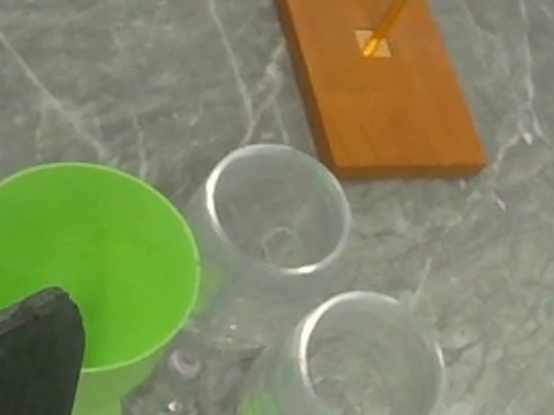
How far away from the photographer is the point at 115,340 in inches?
14.59

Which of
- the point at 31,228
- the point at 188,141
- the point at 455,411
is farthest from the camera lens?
the point at 188,141

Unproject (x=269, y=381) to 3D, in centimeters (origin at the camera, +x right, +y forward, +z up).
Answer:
(-0.2, 32.9, -6.5)

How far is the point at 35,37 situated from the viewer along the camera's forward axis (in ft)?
1.87

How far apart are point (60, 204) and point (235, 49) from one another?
29.7cm

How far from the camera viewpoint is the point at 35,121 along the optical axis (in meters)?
0.54

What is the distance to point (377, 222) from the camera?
22.85 inches

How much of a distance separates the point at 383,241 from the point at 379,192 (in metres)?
0.04

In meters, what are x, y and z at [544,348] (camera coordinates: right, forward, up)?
(0.178, 0.568, -0.094)

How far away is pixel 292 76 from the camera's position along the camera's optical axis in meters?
0.62

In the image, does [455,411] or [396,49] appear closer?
[455,411]

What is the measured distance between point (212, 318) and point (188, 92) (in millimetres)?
261

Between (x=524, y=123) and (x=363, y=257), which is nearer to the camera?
(x=363, y=257)

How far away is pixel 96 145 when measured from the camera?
0.54 metres

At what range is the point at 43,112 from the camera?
1.786ft

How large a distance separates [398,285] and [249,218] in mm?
219

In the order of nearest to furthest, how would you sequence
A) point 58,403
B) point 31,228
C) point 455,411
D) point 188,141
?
1. point 58,403
2. point 31,228
3. point 455,411
4. point 188,141

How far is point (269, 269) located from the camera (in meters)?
0.32

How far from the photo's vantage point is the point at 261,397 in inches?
13.19

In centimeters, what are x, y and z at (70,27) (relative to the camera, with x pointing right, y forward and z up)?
(-13.2, 58.3, 11.7)

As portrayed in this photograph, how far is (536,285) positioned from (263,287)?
322mm

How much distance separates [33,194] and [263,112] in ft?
0.91

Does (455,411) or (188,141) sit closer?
(455,411)
